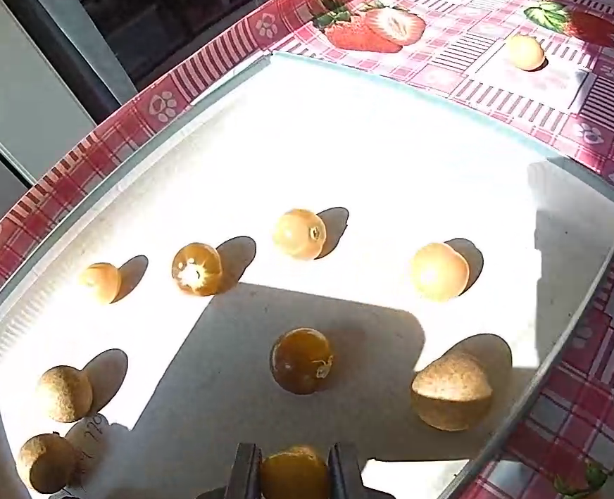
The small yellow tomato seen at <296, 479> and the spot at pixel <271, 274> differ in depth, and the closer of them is the small yellow tomato seen at <296, 479>.
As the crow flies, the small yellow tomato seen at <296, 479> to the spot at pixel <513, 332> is 0.094 m.
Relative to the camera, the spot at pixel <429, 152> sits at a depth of 0.197 m.
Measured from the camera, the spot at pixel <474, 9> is 0.311 m away.
